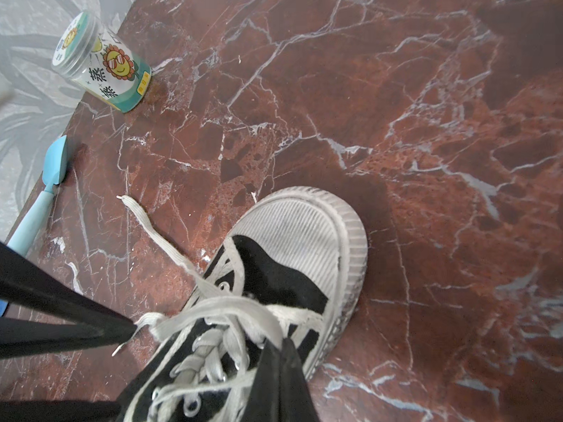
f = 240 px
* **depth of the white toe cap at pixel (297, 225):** 14 cm.
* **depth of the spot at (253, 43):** 26 cm.
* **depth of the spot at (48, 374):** 27 cm.
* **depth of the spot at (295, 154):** 20 cm.
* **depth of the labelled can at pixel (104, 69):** 30 cm.
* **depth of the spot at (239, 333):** 12 cm.
